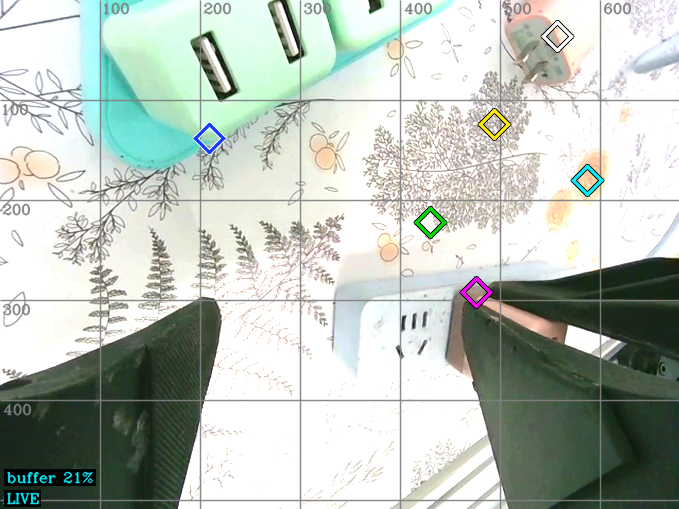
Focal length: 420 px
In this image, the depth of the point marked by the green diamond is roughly 9 inches.
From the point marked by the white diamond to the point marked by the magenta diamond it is 5 inches.
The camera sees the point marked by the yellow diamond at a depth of 9 inches.
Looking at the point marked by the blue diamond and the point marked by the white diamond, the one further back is the point marked by the white diamond.
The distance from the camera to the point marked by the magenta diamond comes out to 8 inches.
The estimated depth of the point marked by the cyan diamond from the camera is 11 inches.
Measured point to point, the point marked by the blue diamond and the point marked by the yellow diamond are 8 inches apart.
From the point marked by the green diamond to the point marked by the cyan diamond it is 6 inches.
